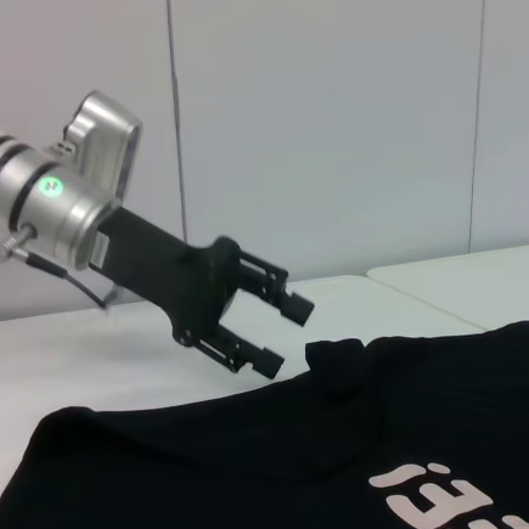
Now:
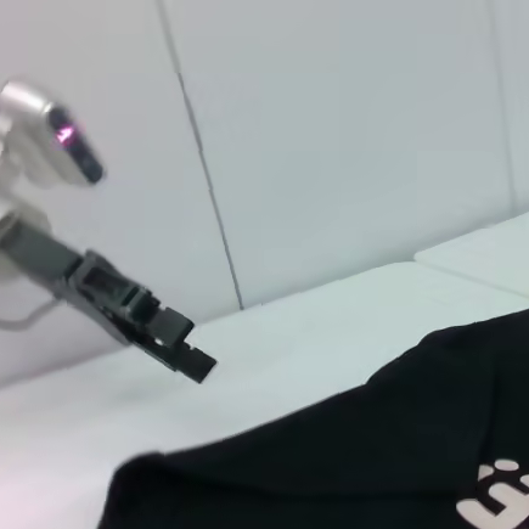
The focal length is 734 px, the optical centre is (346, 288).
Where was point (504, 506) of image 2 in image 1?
[433, 504]
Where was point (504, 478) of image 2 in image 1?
[435, 479]
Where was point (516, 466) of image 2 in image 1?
[448, 470]
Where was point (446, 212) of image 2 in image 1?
[404, 235]
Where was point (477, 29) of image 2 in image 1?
[461, 66]
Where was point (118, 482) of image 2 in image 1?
[42, 429]
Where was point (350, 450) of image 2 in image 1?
[285, 434]
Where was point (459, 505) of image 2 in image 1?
[388, 498]
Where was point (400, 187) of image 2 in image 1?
[364, 203]
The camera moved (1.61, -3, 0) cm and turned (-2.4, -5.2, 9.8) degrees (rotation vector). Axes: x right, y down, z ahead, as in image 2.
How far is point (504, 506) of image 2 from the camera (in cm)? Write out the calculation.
Same point in image 1: (433, 504)
Lens distortion: small
Corrected for the turn = (433, 504) rotated by (2.4, 5.2, -9.8) degrees = (533, 451)
Disparity in y = 451 - 506 = -55 px
Pixels from centre = 451 - 288 = 163 px
Depth = (focal length * move down - pixels from centre * move ahead) / disparity = (734 * (-3) - 163 * 0) / (-55) = (-2202 - 0) / (-55) = -2202 / (-55) = 40.0 cm
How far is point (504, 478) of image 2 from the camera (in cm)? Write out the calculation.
Same point in image 1: (435, 479)
Lens distortion: small
Corrected for the turn = (435, 479) rotated by (2.4, 5.2, -9.8) degrees = (531, 426)
Disparity in y = 426 - 478 = -52 px
Pixels from centre = 426 - 288 = 138 px
Depth = (focal length * move down - pixels from centre * move ahead) / disparity = (734 * (-3) - 138 * 0) / (-52) = (-2202 - 0) / (-52) = -2202 / (-52) = 42.3 cm
